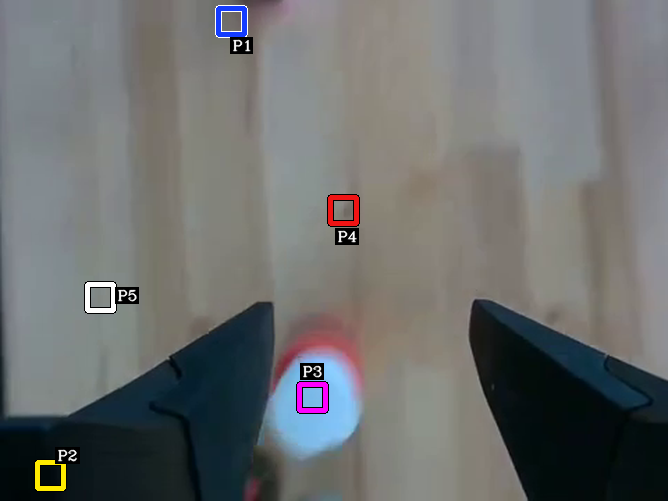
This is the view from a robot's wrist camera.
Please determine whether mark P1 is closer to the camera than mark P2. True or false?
False.

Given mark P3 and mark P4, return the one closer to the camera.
Mark P3 is in front.

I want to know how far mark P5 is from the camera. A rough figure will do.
That's 23 cm.

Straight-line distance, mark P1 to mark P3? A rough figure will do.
Close to 20 cm.

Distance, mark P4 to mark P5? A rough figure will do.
Somewhere around 13 cm.

